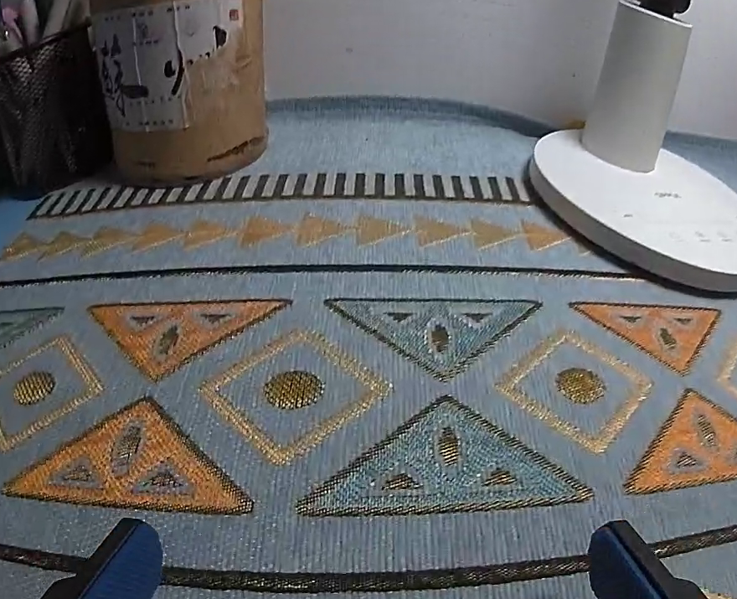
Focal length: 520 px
[INFO] the patterned mat at (x=377, y=353) distance from viewpoint: 180 mm
[INFO] the point at (x=115, y=520) depth from viewpoint: 126 mm
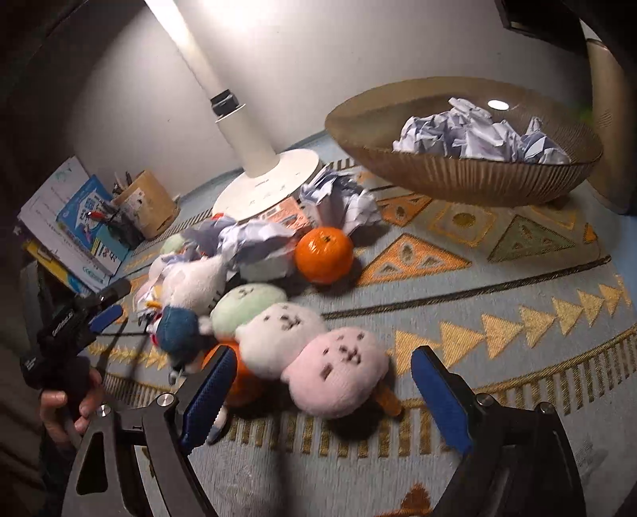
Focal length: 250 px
[INFO] the paper-filled bowl at (x=457, y=175) distance from viewpoint: 106 mm
[INFO] the dango plush at (x=302, y=341) depth from viewpoint: 117 mm
